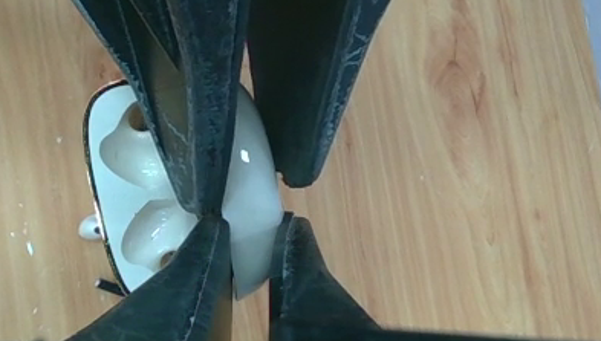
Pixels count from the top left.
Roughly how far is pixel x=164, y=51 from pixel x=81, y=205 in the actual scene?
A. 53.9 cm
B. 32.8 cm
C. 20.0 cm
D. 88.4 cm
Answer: B
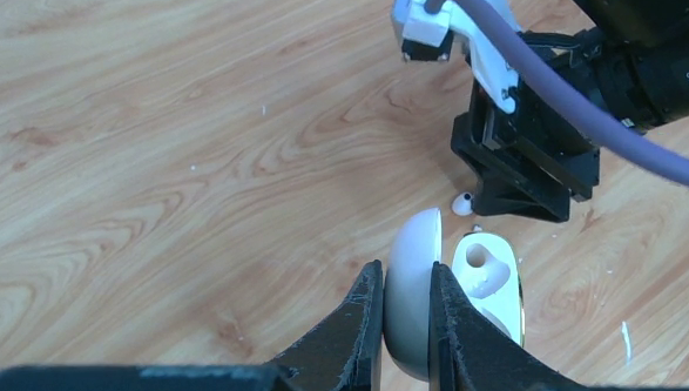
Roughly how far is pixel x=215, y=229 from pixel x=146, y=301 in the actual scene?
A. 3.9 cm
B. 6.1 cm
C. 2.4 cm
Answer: B
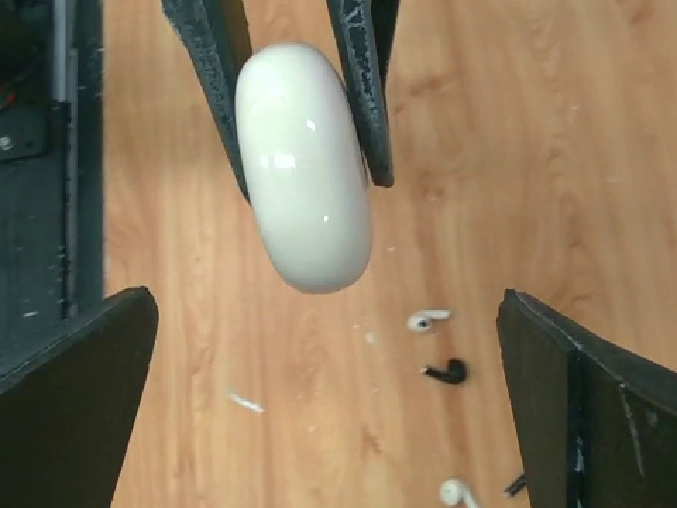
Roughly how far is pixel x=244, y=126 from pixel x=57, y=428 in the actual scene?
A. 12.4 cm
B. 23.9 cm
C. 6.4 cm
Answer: C
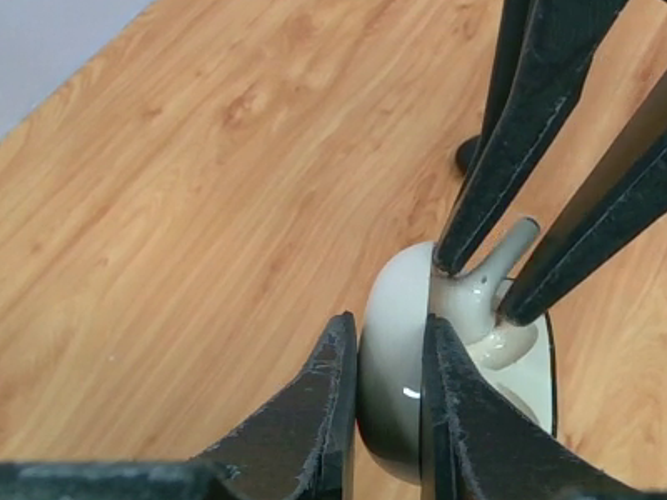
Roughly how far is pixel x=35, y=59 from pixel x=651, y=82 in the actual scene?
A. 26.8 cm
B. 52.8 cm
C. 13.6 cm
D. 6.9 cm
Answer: B
